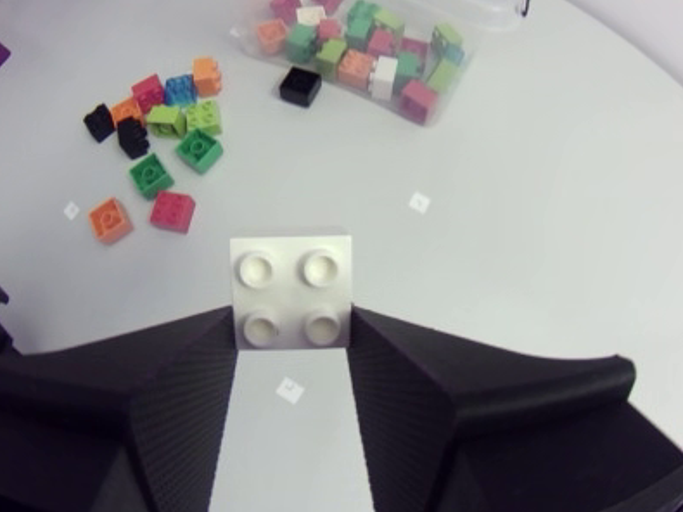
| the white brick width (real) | 0.030 m |
